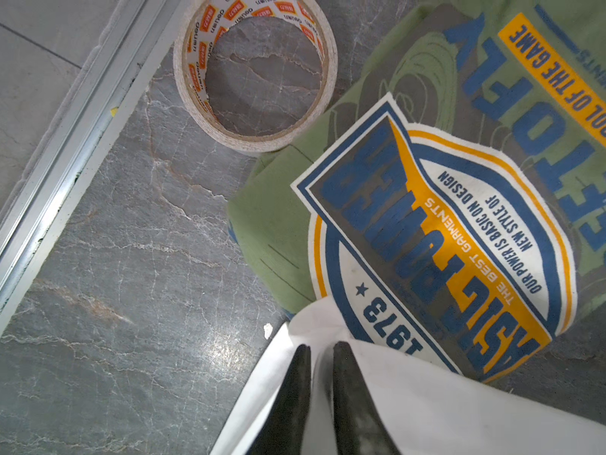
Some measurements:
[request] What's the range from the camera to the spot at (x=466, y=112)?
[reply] approximately 12.4 cm
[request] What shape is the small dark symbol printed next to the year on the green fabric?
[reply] A star
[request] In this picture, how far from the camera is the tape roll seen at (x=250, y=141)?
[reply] approximately 14.2 cm
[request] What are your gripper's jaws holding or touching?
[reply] A piece of white material
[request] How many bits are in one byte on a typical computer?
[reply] Eight bits
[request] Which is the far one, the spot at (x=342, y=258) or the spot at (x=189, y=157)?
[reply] the spot at (x=189, y=157)
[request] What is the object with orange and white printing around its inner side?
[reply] A roll of tape
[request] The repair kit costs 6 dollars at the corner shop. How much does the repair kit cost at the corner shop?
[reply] The repair kit costs 6 dollars.
